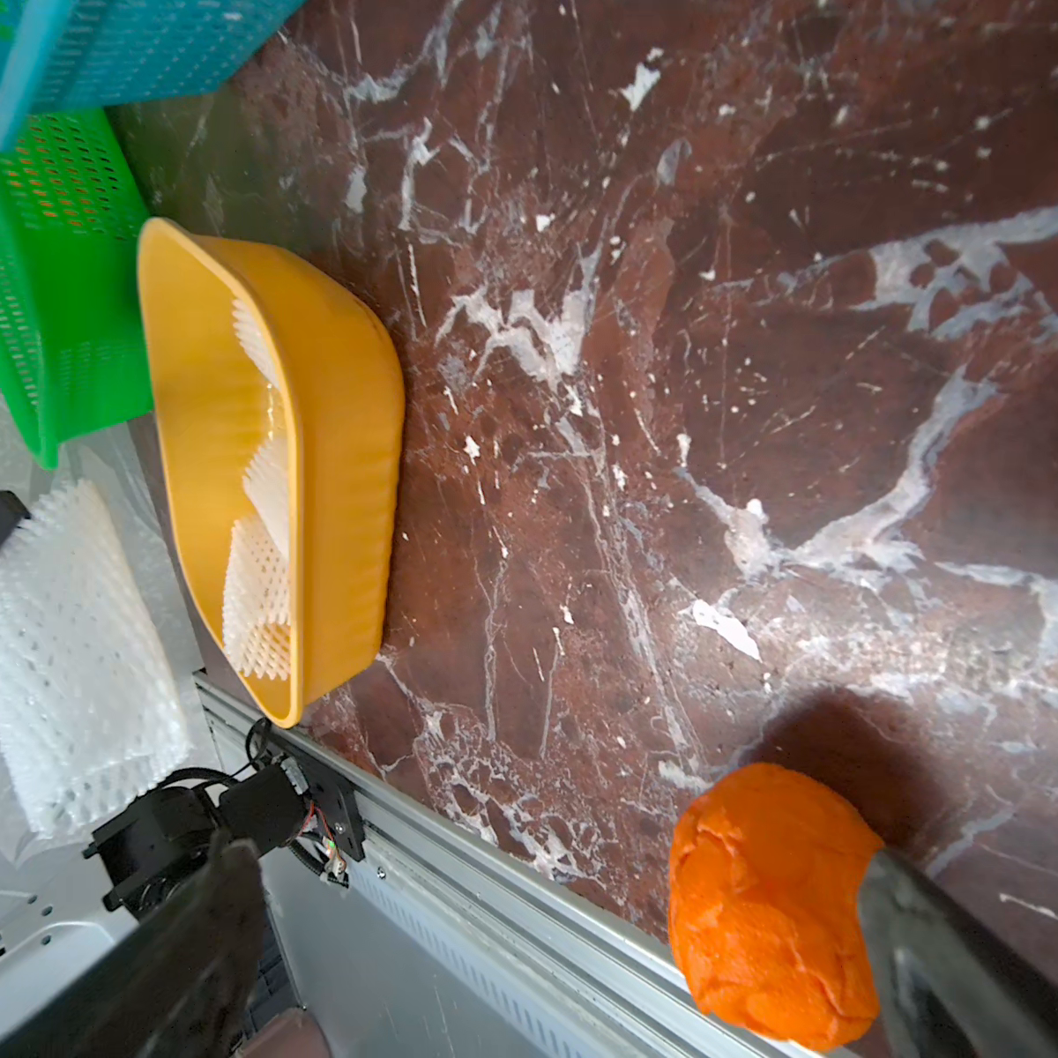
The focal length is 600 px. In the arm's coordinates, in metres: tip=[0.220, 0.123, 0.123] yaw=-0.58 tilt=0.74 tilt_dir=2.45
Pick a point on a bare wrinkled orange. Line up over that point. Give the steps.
Bare wrinkled orange: at (771, 853)
Where the gripper would land: (830, 599)
Gap right in the image ≈ 0.010 m (measured in the arm's xy plane; from this camera angle, the point appears left of the landing spot)
Gap up in the image ≈ -0.051 m
Image right, in the arm's axes = (cos(yaw), sin(yaw)) = (cos(-0.58), sin(-0.58)) = (0.836, -0.548)
Image up, in the arm's axes = (-sin(yaw), cos(yaw)) = (0.548, 0.836)
Move = gap right · image right + gap up · image up = 0.010 · (0.836, -0.548) + (-0.051) · (0.548, 0.836) = (-0.020, -0.048) m
Goal = tip + move = (0.220, 0.123) + (-0.020, -0.048) = (0.200, 0.075) m
Length of the move = √((-0.020)² + (-0.048)²) = 0.052 m
Lined up before the move (within 0.02 m)? 0.052 ≥ 0.02, so no
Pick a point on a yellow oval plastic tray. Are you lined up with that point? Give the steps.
Yellow oval plastic tray: at (337, 380)
Where the gripper would land: (830, 599)
Gap right in the image ≈ -0.195 m
Gap up in the image ≈ 0.043 m
Image right, in the arm's axes = (cos(yaw), sin(yaw)) = (cos(-0.58), sin(-0.58)) = (0.836, -0.548)
Image up, in the arm's axes = (-sin(yaw), cos(yaw)) = (0.548, 0.836)
Move = gap right · image right + gap up · image up = -0.195 · (0.836, -0.548) + 0.043 · (0.548, 0.836) = (-0.139, 0.143) m
Goal = tip + move = (0.220, 0.123) + (-0.139, 0.143) = (0.081, 0.266) m
Length of the move = √((-0.139)² + 0.143²) = 0.199 m
Lined up (within 0.02 m)? 0.199 ≥ 0.02, so no
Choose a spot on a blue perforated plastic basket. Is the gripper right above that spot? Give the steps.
Blue perforated plastic basket: at (48, 56)
Where the gripper would land: (830, 599)
Gap right in the image ≈ -0.257 m
Gap up in the image ≈ 0.148 m
Image right, in the arm's axes = (cos(yaw), sin(yaw)) = (cos(-0.58), sin(-0.58)) = (0.836, -0.548)
Image up, in the arm's axes = (-sin(yaw), cos(yaw)) = (0.548, 0.836)
Move = gap right · image right + gap up · image up = -0.257 · (0.836, -0.548) + 0.148 · (0.548, 0.836) = (-0.134, 0.265) m
Goal = tip + move = (0.220, 0.123) + (-0.134, 0.265) = (0.086, 0.388) m
Length of the move = √((-0.134)² + 0.265²) = 0.297 m
Lined up (within 0.02 m)? 0.297 ≥ 0.02, so no
